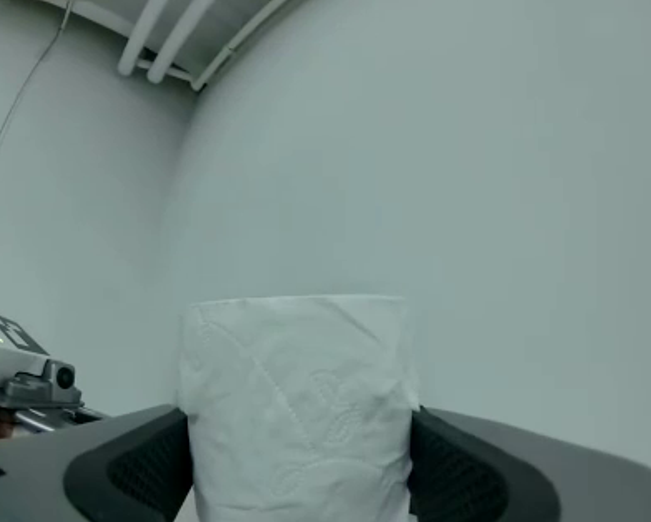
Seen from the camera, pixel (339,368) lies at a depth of 61 mm.
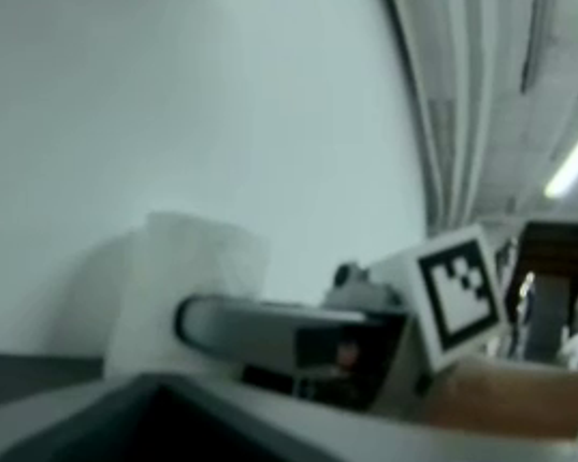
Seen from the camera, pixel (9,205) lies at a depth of 124 mm.
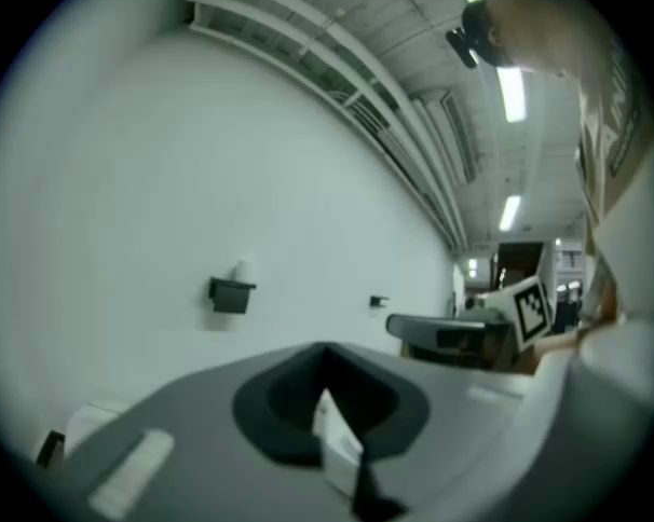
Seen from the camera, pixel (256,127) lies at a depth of 684 mm.
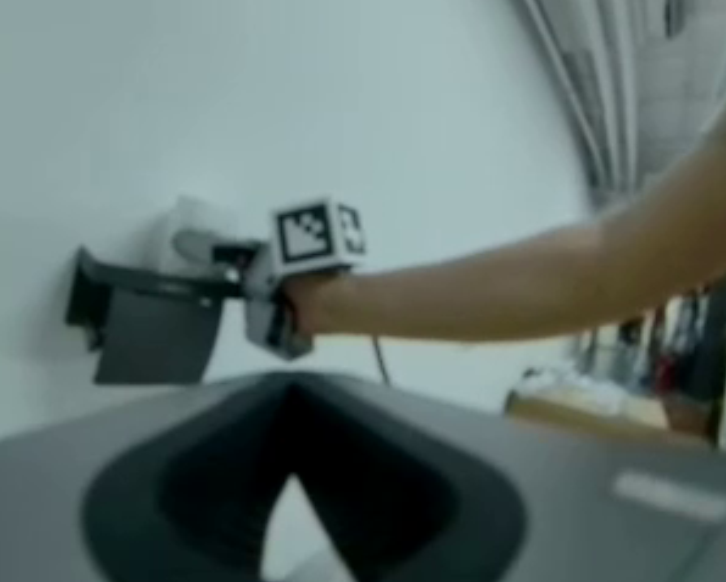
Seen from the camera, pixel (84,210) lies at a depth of 329 mm.
